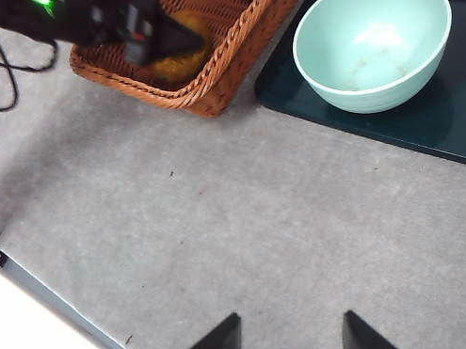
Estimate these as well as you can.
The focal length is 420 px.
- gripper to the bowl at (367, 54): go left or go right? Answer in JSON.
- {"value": "right"}
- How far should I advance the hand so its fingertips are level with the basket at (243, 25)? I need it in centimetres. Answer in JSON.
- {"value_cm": 30.6}
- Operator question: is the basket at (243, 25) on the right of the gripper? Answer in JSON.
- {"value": false}
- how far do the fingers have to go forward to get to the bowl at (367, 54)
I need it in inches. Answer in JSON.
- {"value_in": 12.2}
